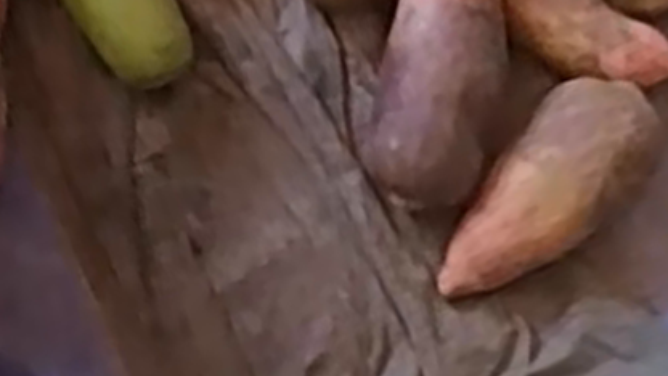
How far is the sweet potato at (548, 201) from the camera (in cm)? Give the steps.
Edge pixels: (615, 80), (450, 299)
Actual size ≈ 15.7 cm
Apparent size = √((615 − 450)² + (299 − 80)²) = 274 px
Focal length ≈ 1290 px
Depth = focal length × actual size / apparent size = 1290 × 15.7 / 274 = 73.9 cm
